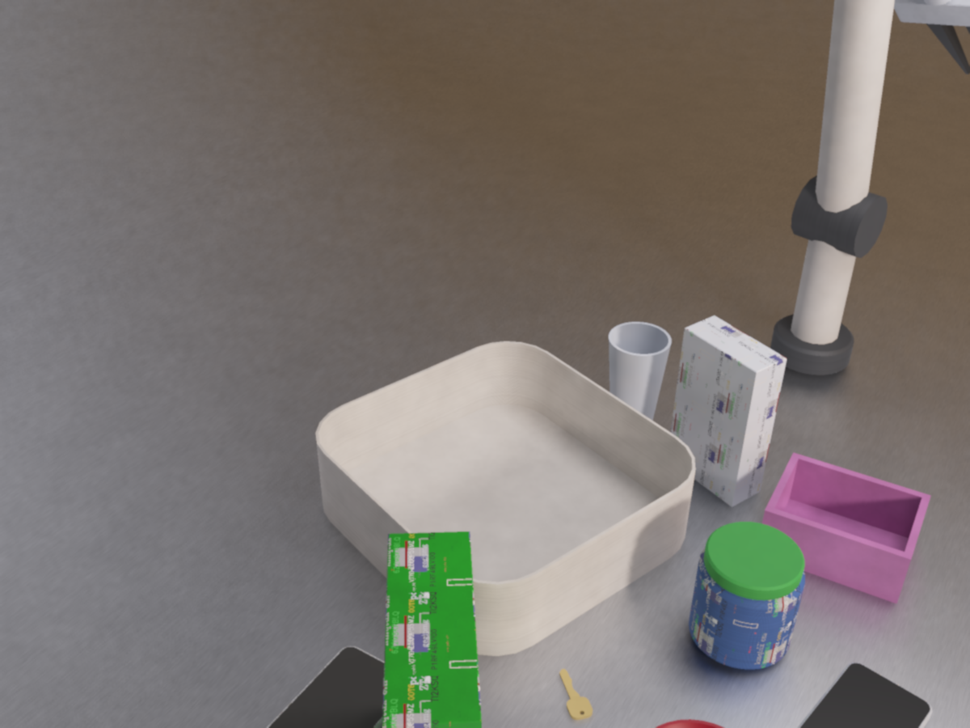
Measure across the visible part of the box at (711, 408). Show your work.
Real size ≈ 10.4 cm
Edges: (675, 401), (774, 421)
Size in pixels = sqrt((774 - 675)^2 + (421 - 401)^2) = 101 px
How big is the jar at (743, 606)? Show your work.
Real size ≈ 12.5 cm
Edges: (729, 666), (763, 524)
Size in pixels = sqrt((763 - 729)^2 + (666 - 524)^2) = 146 px
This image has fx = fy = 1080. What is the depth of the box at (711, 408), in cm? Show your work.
Depth = focal length * real size / size in pixels = 1080 * 10.4 / 101 = 111.2 cm
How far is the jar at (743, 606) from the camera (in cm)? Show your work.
Depth = focal length * real size / size in pixels = 1080 * 12.5 / 146 = 92.5 cm
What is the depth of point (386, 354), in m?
1.33
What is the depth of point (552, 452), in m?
1.17
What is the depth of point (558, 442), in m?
1.19
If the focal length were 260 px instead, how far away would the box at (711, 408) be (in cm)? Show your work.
Depth = focal length * real size / size in pixels = 260 * 10.4 / 101 = 26.8 cm
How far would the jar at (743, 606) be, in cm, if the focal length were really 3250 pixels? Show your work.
Depth = focal length * real size / size in pixels = 3250 * 12.5 / 146 = 278.3 cm
